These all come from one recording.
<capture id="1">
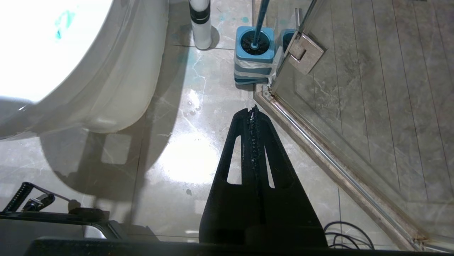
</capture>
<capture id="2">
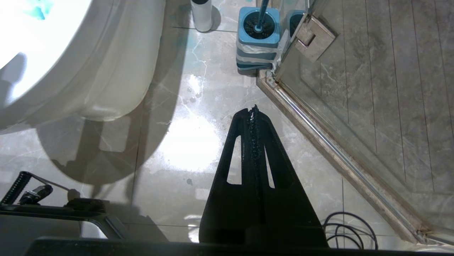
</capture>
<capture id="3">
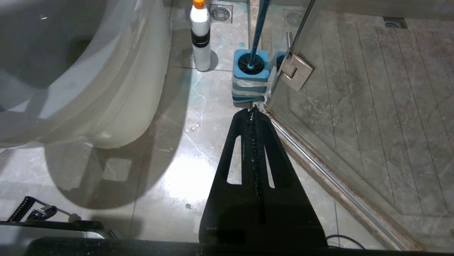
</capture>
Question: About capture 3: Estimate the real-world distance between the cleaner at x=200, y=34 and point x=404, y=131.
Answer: From the cleaner at x=200, y=34 to point x=404, y=131 it is 55.6 cm.

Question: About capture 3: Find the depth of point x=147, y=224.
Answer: Seen from the camera, point x=147, y=224 lies at a depth of 63.8 cm.

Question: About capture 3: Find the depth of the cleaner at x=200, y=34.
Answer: Relative to the camera, the cleaner at x=200, y=34 sits at a depth of 67.2 cm.

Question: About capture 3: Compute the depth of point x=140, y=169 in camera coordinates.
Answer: Looking through the camera, point x=140, y=169 is about 69.2 cm away.

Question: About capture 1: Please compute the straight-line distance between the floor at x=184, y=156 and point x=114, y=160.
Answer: Measured point to point, the floor at x=184, y=156 and point x=114, y=160 are 19.9 cm apart.

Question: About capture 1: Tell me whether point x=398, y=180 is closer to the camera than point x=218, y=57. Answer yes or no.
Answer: yes

